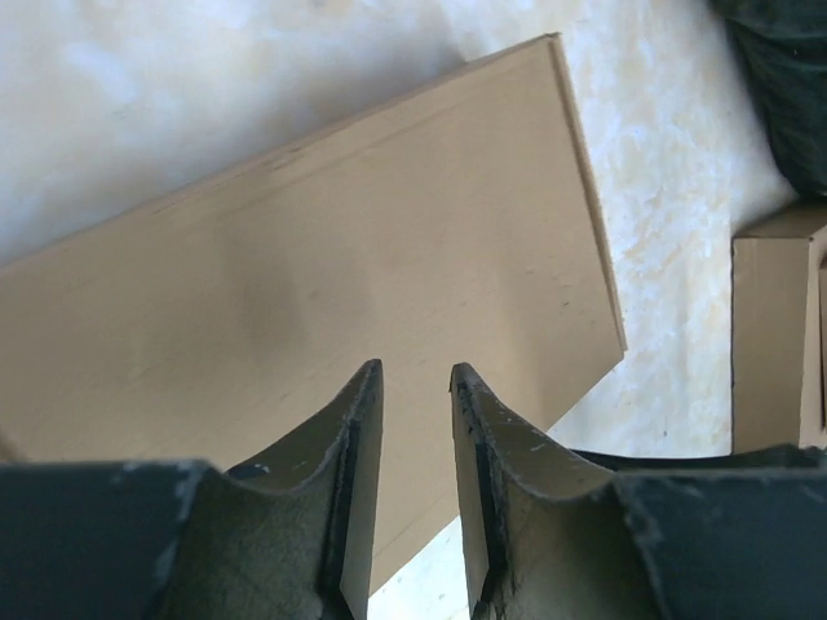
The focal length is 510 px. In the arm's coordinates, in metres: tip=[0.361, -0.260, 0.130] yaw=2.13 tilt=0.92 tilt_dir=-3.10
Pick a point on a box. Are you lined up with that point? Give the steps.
Box: pixel (427, 235)
Going straight down, the gripper lands at: (349, 349)
Error right in the image ~ 0.034 m
Error up in the image ~ 0.043 m
Image right, in the arm's axes = (cos(yaw), sin(yaw)) = (cos(2.13), sin(2.13)) = (-0.531, 0.848)
Image up, in the arm's axes = (-sin(yaw), cos(yaw)) = (-0.848, -0.531)
Move = error right * image right + error up * image up = 0.034 * (-0.531, 0.848) + 0.043 * (-0.848, -0.531) = (-0.055, 0.006) m
Goal = tip + move = (0.361, -0.260) + (-0.055, 0.006) = (0.306, -0.254) m
Length of the move = sqrt((-0.055)**2 + 0.006**2) = 0.055 m
Lined up (within 0.02 m)? 0.055 >= 0.02, so no
